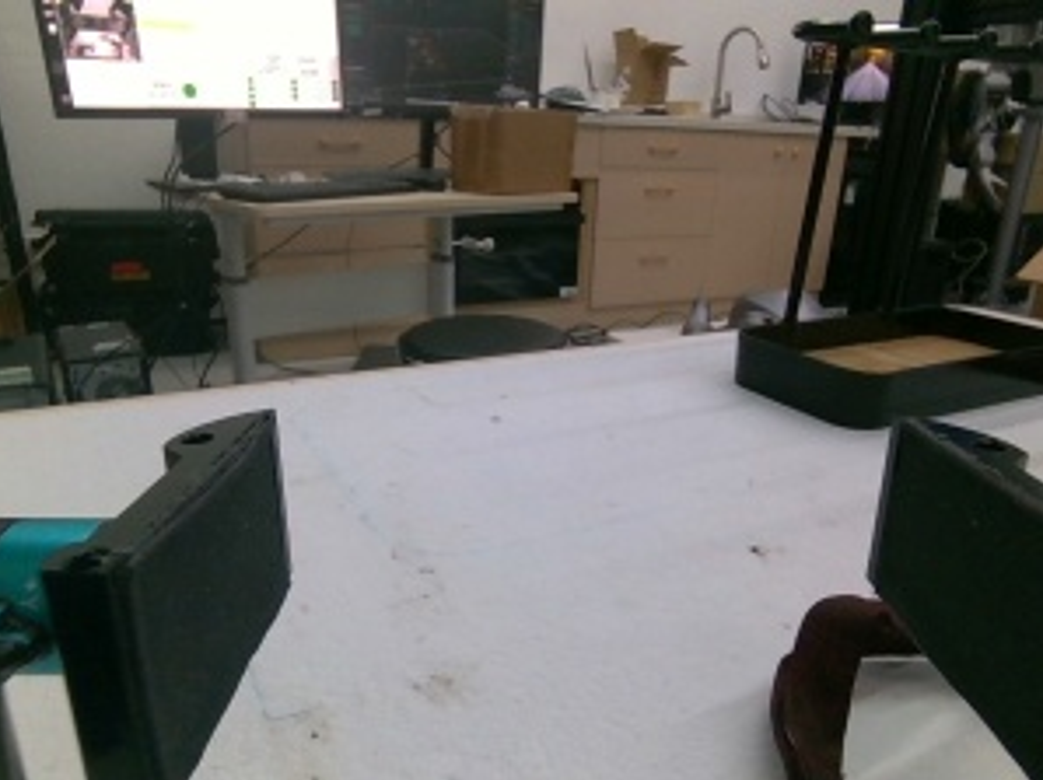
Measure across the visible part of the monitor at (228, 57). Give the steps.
Real size ≈ 57.8 cm
Edge pixels: (47, 57), (337, 57)
Size in the image = 337 - 47 = 290 px
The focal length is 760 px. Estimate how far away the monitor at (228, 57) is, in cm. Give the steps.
Depth = focal length * real size / size in the image = 760 * 57.8 / 290 = 151.5 cm
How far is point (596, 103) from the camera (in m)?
3.04
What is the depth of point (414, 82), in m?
1.84
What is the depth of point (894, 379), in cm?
37.0
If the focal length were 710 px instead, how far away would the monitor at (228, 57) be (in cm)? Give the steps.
Depth = focal length * real size / size in the image = 710 * 57.8 / 290 = 141.5 cm
